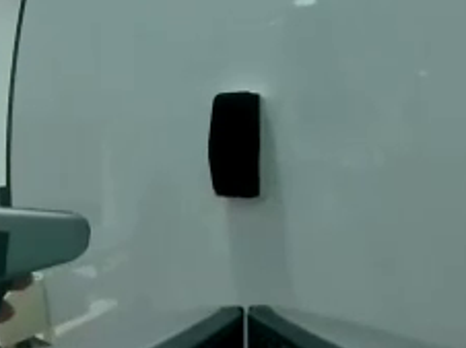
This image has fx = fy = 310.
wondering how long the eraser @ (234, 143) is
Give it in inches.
4.4
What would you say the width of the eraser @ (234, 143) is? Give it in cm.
5.4
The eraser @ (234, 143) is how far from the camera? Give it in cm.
31.7
